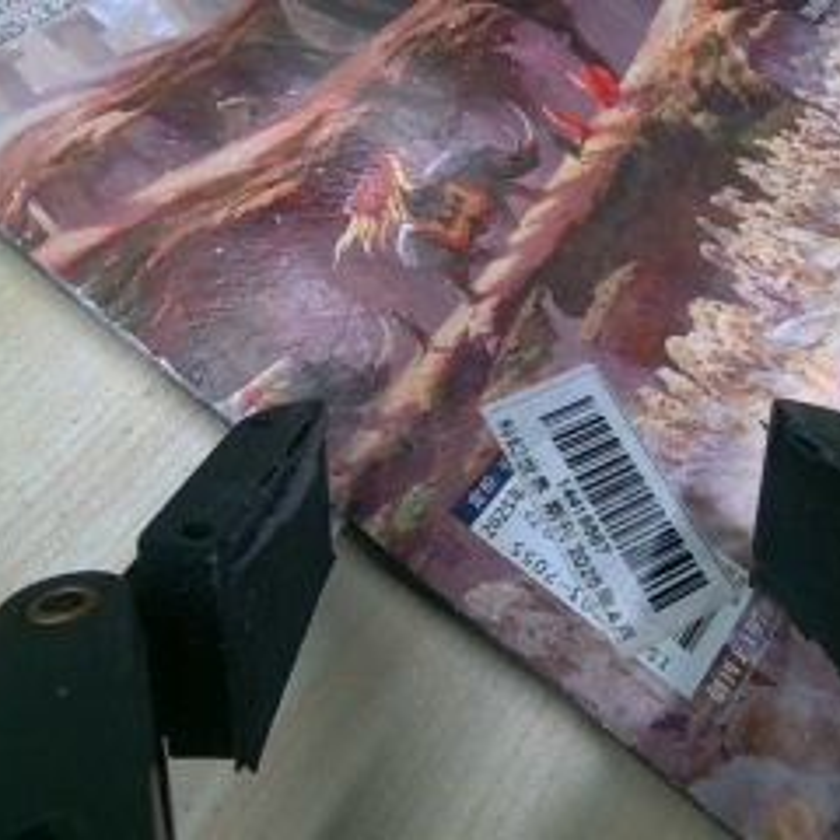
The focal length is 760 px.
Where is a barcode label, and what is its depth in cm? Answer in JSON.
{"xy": [607, 516], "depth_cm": 11.2}
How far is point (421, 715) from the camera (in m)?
0.099
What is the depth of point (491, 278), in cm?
12.4
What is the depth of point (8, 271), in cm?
12.5
